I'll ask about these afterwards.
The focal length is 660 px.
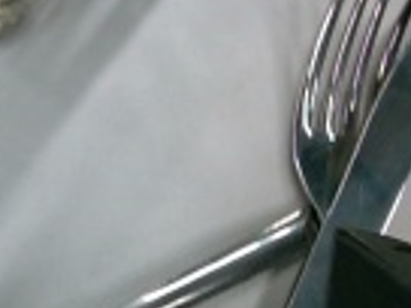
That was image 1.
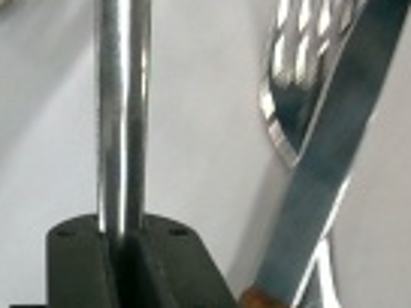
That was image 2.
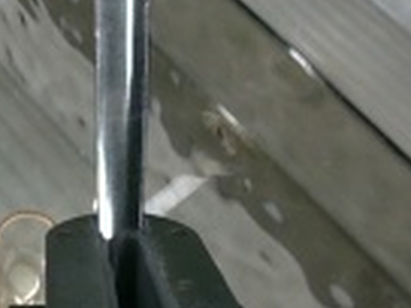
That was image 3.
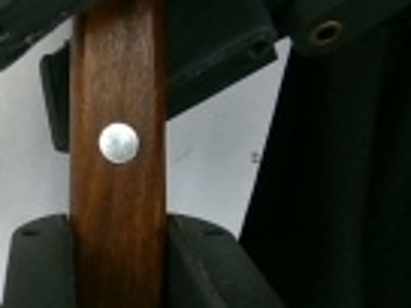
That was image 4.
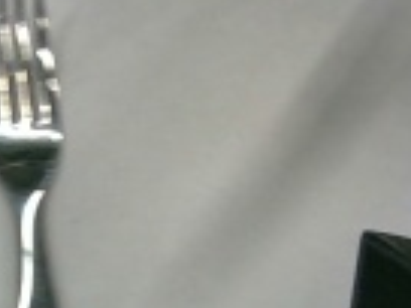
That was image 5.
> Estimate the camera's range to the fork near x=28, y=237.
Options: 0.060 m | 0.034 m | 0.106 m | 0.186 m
0.186 m
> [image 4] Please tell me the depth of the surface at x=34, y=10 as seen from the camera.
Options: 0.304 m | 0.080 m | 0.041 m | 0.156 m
0.080 m
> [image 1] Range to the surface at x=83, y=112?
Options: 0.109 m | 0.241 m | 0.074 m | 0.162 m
0.162 m
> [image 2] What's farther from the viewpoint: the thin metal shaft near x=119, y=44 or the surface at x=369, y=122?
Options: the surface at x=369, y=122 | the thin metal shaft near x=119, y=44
the surface at x=369, y=122
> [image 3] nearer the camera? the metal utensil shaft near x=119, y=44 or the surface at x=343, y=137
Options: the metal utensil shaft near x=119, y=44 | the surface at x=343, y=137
the metal utensil shaft near x=119, y=44
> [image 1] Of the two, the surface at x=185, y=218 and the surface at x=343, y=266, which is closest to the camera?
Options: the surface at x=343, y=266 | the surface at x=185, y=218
the surface at x=343, y=266
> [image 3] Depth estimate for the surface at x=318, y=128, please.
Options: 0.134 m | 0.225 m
0.225 m
